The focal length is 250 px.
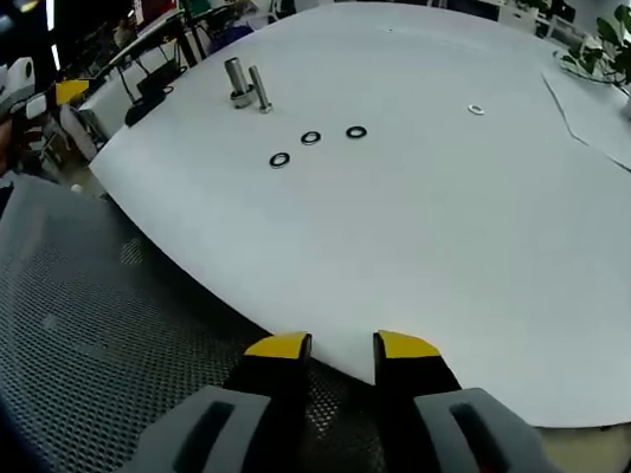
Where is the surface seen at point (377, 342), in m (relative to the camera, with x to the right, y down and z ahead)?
(0.029, 0.051, 0.110)

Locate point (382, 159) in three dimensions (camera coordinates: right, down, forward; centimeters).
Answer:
(5.6, -6.5, 19.6)

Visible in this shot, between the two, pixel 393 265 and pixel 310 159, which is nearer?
pixel 393 265

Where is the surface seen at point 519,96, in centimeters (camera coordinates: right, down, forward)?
(28.7, -19.7, 22.1)

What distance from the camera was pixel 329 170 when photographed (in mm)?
200

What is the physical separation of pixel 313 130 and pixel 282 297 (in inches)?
6.48

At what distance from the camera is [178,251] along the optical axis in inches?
7.47

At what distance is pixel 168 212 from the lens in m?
0.22

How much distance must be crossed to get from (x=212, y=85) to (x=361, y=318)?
0.46 m

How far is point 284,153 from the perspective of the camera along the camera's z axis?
22.2cm

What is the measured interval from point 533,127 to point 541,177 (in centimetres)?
9.5

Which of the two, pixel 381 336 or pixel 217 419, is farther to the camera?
pixel 381 336

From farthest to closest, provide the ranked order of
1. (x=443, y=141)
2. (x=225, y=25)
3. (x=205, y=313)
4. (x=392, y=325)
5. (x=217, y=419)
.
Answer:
(x=225, y=25), (x=443, y=141), (x=205, y=313), (x=392, y=325), (x=217, y=419)

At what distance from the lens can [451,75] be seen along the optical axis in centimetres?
26.1

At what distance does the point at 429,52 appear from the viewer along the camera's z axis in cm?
31.2

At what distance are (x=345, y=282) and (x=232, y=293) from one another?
0.250 feet

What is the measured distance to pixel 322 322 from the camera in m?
0.14

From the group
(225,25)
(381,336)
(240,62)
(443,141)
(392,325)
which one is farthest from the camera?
(225,25)

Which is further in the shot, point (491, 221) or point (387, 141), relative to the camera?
point (387, 141)

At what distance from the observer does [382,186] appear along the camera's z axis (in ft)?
0.60

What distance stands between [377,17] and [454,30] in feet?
0.78

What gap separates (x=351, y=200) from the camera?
0.593ft

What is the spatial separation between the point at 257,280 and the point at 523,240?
7.60 inches
